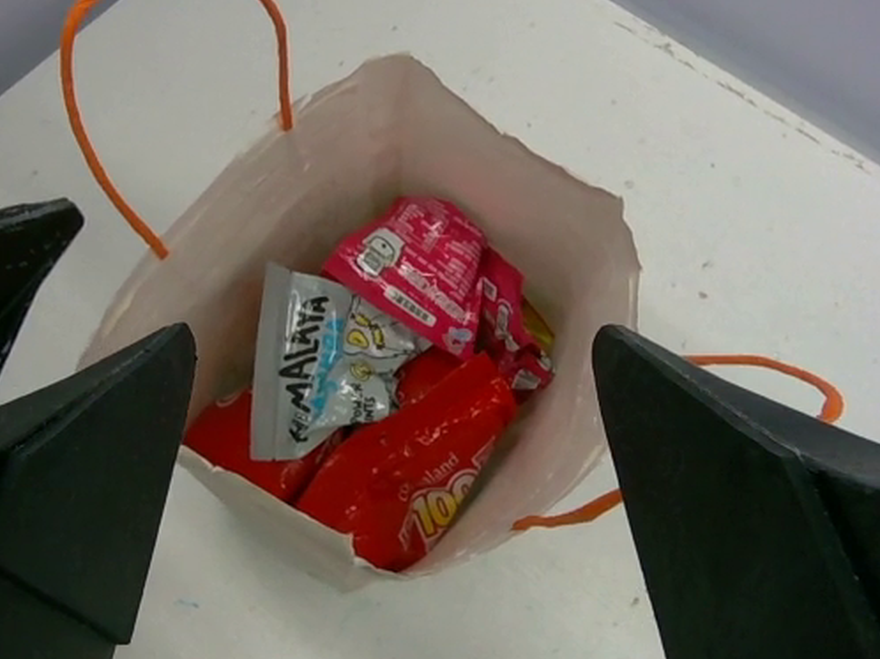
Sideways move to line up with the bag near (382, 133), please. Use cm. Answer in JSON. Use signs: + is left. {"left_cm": 0.8}
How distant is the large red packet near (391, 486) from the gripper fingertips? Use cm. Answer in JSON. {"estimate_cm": 23.3}
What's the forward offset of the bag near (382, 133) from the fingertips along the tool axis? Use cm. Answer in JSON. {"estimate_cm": 19.4}
